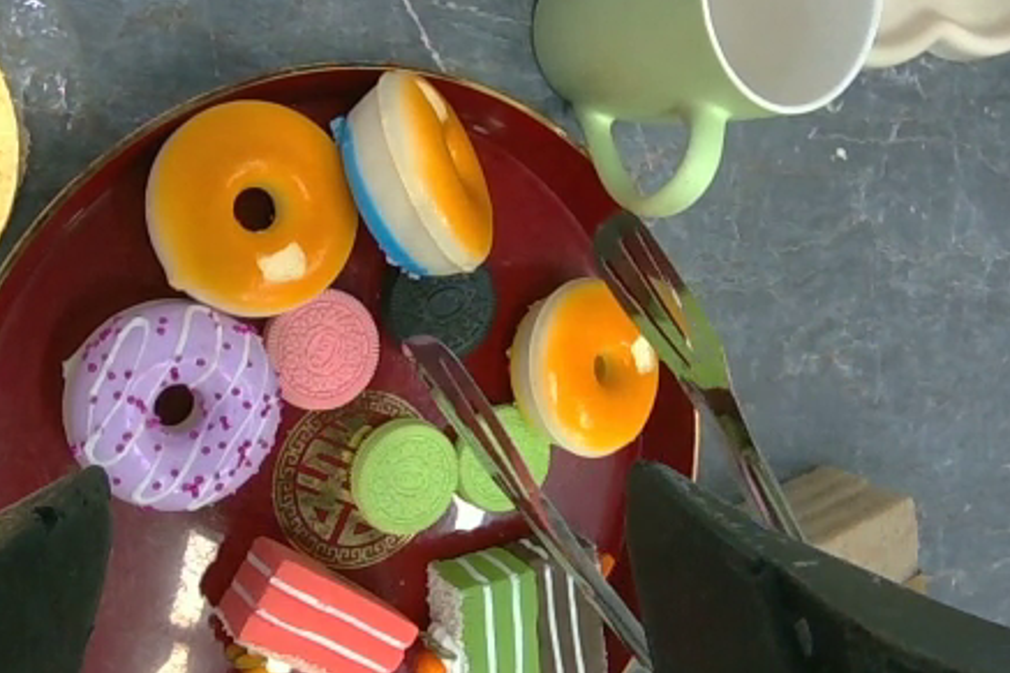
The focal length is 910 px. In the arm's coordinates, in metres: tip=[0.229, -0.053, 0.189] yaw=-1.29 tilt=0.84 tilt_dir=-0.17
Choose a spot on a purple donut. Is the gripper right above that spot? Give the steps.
Purple donut: pixel (169, 385)
Going straight down, the gripper lands at: (165, 377)
Error right in the picture: about 0.002 m
Error up in the picture: about -0.004 m
Picture right, in the arm's axes = (cos(yaw), sin(yaw)) = (cos(-1.29), sin(-1.29)) = (0.277, -0.961)
Picture up, in the arm's axes = (-sin(yaw), cos(yaw)) = (0.961, 0.277)
Move = error right * picture right + error up * picture up = 0.002 * (0.277, -0.961) + (-0.004) * (0.961, 0.277) = (-0.003, -0.003) m
New position = tip + move = (0.229, -0.053) + (-0.003, -0.003) = (0.226, -0.056) m
Distance to move = sqrt((-0.003)^2 + (-0.003)^2) = 0.004 m
Lined up (within 0.02 m)? 0.004 < 0.02, so yes
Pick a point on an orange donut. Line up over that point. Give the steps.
Orange donut: pixel (253, 213)
Going straight down, the gripper lands at: (165, 377)
Error right in the picture: about 0.031 m
Error up in the picture: about 0.050 m
Picture right, in the arm's axes = (cos(yaw), sin(yaw)) = (cos(-1.29), sin(-1.29)) = (0.277, -0.961)
Picture up, in the arm's axes = (-sin(yaw), cos(yaw)) = (0.961, 0.277)
Move = error right * picture right + error up * picture up = 0.031 * (0.277, -0.961) + 0.050 * (0.961, 0.277) = (0.057, -0.016) m
New position = tip + move = (0.229, -0.053) + (0.057, -0.016) = (0.286, -0.069) m
Distance to move = sqrt(0.057^2 + (-0.016)^2) = 0.059 m
Lined up before moving (within 0.02 m)? 0.059 >= 0.02, so no
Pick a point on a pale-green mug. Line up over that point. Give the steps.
Pale-green mug: pixel (643, 49)
Going straight down, the gripper lands at: (165, 377)
Error right in the picture: about 0.151 m
Error up in the picture: about 0.103 m
Picture right, in the arm's axes = (cos(yaw), sin(yaw)) = (cos(-1.29), sin(-1.29)) = (0.277, -0.961)
Picture up, in the arm's axes = (-sin(yaw), cos(yaw)) = (0.961, 0.277)
Move = error right * picture right + error up * picture up = 0.151 * (0.277, -0.961) + 0.103 * (0.961, 0.277) = (0.141, -0.117) m
New position = tip + move = (0.229, -0.053) + (0.141, -0.117) = (0.370, -0.170) m
Distance to move = sqrt(0.141^2 + (-0.117)^2) = 0.183 m
Lined up before moving (within 0.02 m)? 0.183 >= 0.02, so no
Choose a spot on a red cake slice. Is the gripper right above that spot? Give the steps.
Red cake slice: pixel (294, 611)
Going straight down, the gripper lands at: (165, 377)
Error right in the picture: about 0.042 m
Error up in the picture: about -0.086 m
Picture right, in the arm's axes = (cos(yaw), sin(yaw)) = (cos(-1.29), sin(-1.29)) = (0.277, -0.961)
Picture up, in the arm's axes = (-sin(yaw), cos(yaw)) = (0.961, 0.277)
Move = error right * picture right + error up * picture up = 0.042 * (0.277, -0.961) + (-0.086) * (0.961, 0.277) = (-0.071, -0.064) m
New position = tip + move = (0.229, -0.053) + (-0.071, -0.064) = (0.158, -0.117) m
Distance to move = sqrt((-0.071)^2 + (-0.064)^2) = 0.096 m
Lined up (within 0.02 m)? 0.096 >= 0.02, so no
